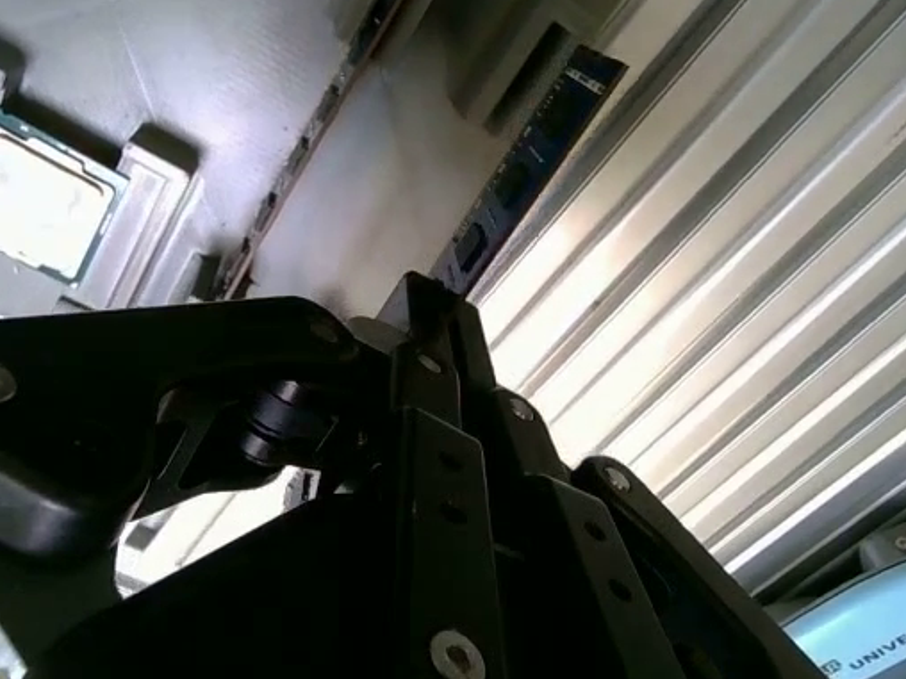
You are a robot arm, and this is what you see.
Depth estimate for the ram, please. 14.6 cm
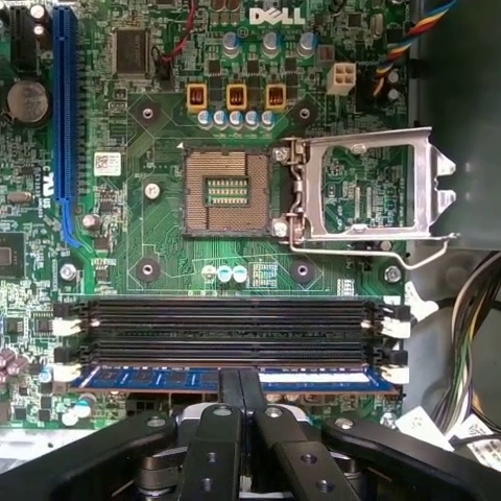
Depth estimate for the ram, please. 18.5 cm
